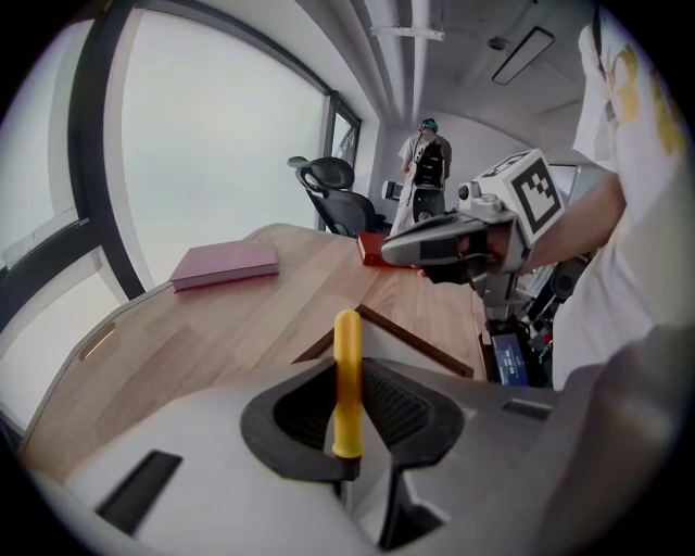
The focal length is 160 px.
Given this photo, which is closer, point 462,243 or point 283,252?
point 462,243

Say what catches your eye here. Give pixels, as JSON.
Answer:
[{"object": "person", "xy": [426, 163]}]

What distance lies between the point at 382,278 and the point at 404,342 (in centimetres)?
25.7

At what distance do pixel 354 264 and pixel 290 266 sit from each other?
16.5cm

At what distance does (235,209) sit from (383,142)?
8.255 ft

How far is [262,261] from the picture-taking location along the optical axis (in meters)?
0.335

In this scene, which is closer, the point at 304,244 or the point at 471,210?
the point at 471,210

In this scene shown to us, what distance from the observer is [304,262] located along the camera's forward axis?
0.411 meters

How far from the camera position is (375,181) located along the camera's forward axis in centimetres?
232.9

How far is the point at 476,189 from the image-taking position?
0.448 feet

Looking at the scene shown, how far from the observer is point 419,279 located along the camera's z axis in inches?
16.15

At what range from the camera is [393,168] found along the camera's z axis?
7.502ft

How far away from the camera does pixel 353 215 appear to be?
706 millimetres

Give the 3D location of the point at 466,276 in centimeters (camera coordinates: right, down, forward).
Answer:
(16.0, -0.2, 18.9)

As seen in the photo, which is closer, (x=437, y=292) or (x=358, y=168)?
(x=437, y=292)

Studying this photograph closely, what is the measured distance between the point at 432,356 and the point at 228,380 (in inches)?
9.31

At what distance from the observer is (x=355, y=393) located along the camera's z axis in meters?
0.097

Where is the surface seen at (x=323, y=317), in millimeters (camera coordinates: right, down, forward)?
(-39, 68, 273)
